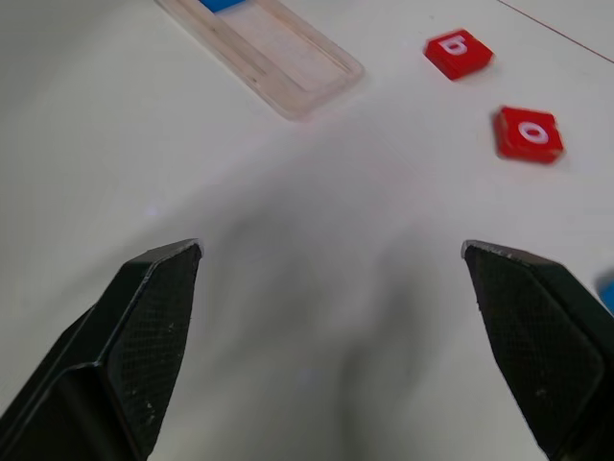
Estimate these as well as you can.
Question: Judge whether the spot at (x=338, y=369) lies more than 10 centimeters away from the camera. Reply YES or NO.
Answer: YES

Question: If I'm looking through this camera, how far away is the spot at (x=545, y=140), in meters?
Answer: Approximately 0.211 meters.

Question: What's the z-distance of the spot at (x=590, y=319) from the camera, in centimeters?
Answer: 6.1 centimeters from the camera.

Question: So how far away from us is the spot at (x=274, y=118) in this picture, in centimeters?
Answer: Maybe 22.3 centimeters.

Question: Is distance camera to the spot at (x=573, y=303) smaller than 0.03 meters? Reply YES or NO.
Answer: NO

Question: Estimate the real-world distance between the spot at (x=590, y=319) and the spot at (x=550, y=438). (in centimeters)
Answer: Straight line: 2.4 centimeters.

